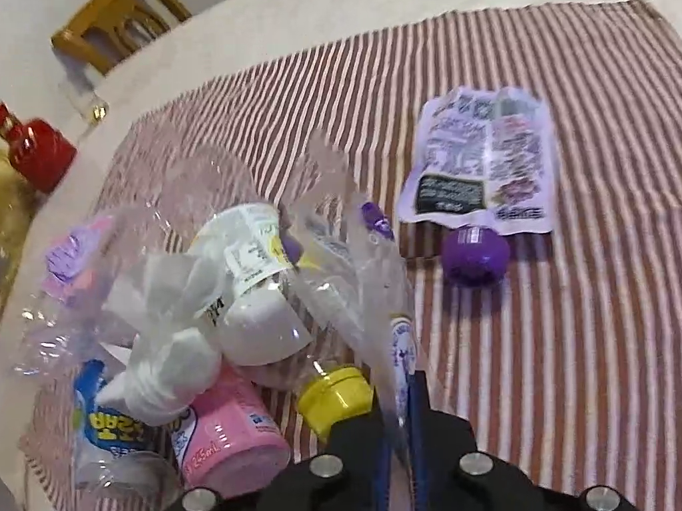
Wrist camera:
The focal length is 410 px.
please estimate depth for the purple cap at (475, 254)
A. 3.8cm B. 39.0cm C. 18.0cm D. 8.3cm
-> C. 18.0cm
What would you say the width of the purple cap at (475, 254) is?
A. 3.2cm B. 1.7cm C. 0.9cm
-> A. 3.2cm
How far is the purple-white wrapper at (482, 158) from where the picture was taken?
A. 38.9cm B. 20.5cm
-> B. 20.5cm
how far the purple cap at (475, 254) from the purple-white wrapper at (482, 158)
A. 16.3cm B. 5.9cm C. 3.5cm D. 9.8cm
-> B. 5.9cm
